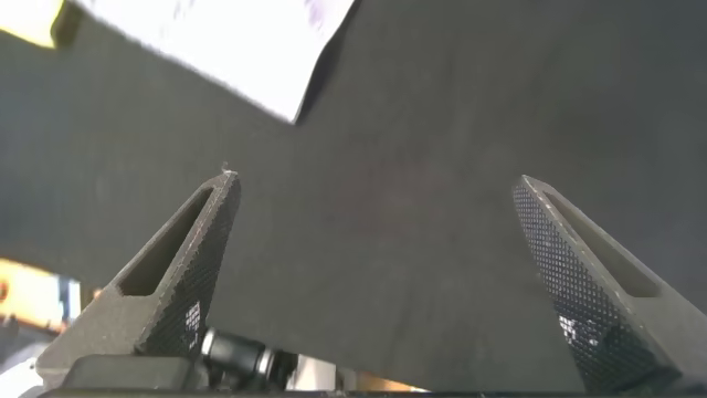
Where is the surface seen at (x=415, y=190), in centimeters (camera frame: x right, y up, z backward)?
(5.7, 1.1, -31.6)

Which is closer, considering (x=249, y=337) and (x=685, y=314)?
(x=685, y=314)

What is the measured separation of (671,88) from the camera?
0.30 m

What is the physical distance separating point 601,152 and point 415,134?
0.16m

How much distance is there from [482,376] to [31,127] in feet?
1.63

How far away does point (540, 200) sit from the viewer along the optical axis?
0.11m

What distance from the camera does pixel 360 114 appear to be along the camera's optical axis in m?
0.33

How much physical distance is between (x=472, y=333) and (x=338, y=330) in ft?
0.38

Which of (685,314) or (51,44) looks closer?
(685,314)

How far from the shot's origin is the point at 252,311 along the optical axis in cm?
32.8

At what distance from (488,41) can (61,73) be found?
1.389 feet

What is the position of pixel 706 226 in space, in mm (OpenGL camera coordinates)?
(287, -19, -286)

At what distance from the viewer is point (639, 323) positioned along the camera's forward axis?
70 mm

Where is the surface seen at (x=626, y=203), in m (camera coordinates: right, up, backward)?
(0.229, -0.001, -0.295)

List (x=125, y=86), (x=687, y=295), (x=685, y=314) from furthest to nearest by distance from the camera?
(x=125, y=86)
(x=687, y=295)
(x=685, y=314)

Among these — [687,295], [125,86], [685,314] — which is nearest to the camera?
[685,314]

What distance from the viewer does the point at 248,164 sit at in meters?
0.34

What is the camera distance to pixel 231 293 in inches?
13.04

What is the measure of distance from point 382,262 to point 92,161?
0.991ft

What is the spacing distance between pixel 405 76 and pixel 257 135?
0.15 meters

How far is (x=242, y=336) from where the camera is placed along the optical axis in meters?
0.33

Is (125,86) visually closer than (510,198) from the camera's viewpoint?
No

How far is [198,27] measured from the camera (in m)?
0.34
